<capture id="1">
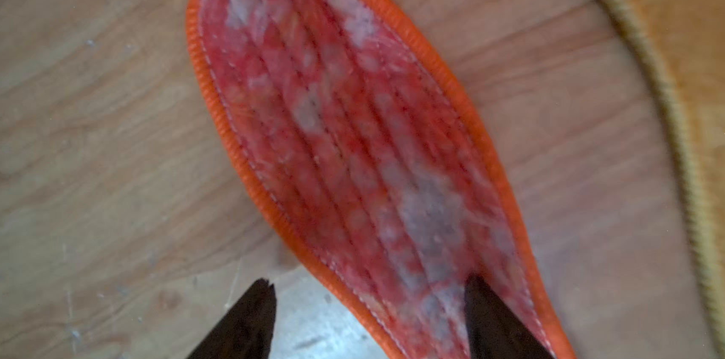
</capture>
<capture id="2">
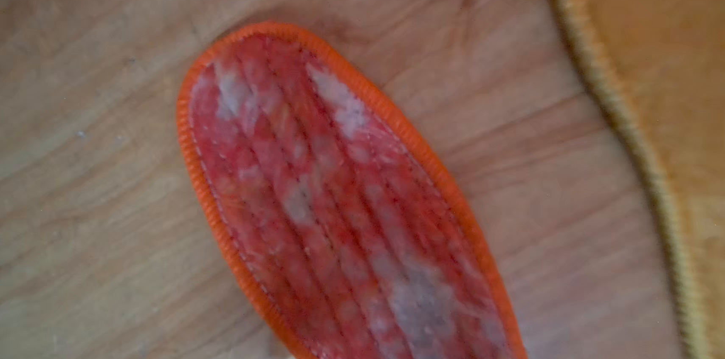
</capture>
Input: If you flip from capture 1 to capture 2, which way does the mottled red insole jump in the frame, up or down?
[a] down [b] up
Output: [a]
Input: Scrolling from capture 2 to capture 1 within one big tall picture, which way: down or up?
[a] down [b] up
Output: [a]
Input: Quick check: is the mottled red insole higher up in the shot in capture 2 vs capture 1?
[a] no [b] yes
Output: [a]
